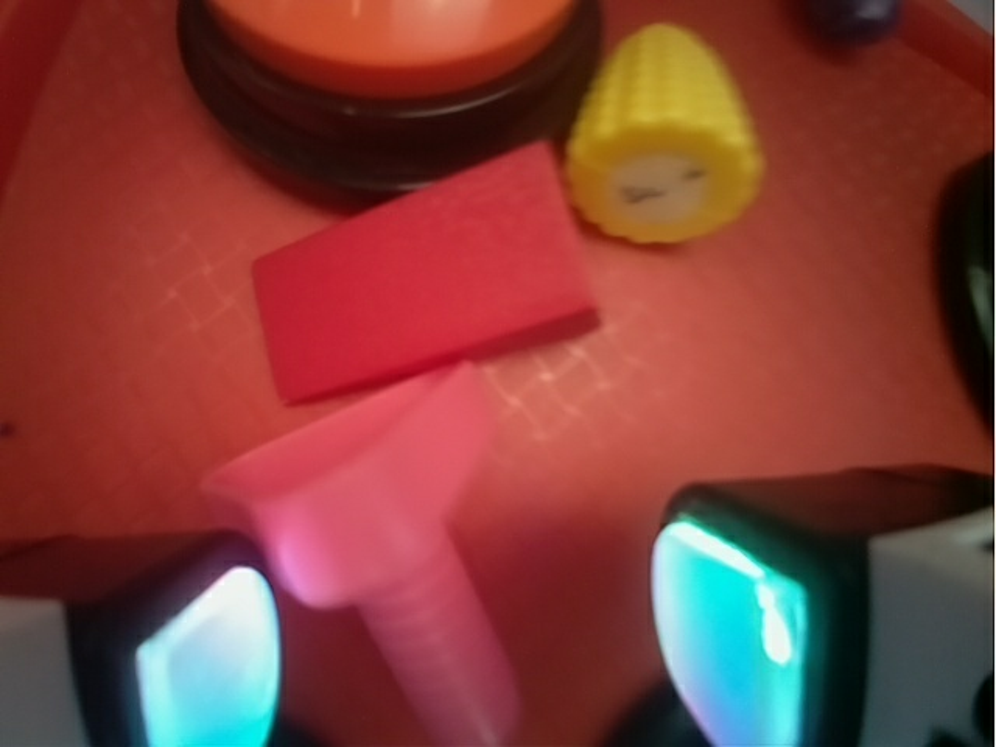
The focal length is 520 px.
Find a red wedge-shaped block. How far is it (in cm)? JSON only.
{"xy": [419, 288], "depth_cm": 8.8}
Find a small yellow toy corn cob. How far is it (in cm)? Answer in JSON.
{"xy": [668, 139], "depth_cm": 8.1}
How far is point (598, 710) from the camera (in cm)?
9.5
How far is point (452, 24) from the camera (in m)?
0.07
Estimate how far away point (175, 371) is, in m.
0.10
